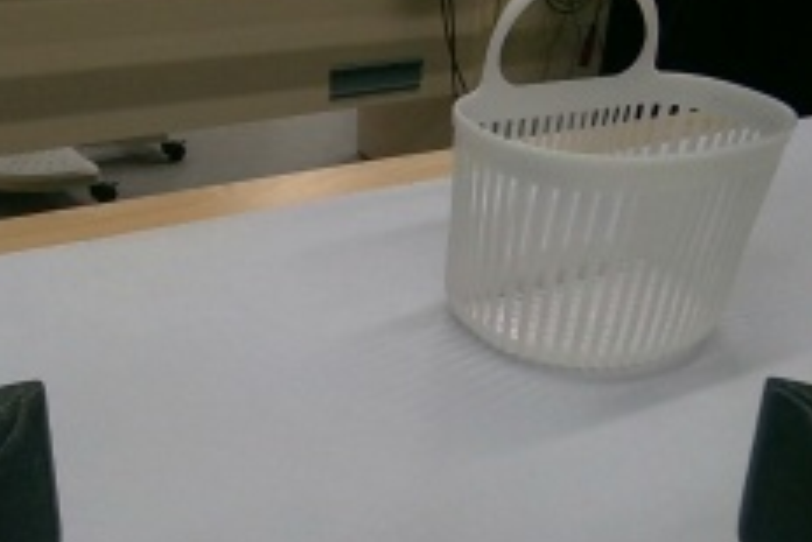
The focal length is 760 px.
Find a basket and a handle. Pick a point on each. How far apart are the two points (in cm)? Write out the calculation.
Basket: pixel (617, 166), depth ≈ 25.8 cm
Handle: pixel (491, 75), depth ≈ 31.4 cm
Gap in the image plane ≈ 6.1 cm
Depth gap = 31.4 - 25.8 = 5.6 cm
Straight-line distance = sqrt(gap in the image plane^2 + depth gap^2) = sqrt(6.1^2 + 5.6^2) = 8.3 cm
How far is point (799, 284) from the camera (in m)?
0.38
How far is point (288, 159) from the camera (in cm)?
213.2
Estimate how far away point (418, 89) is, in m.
1.60
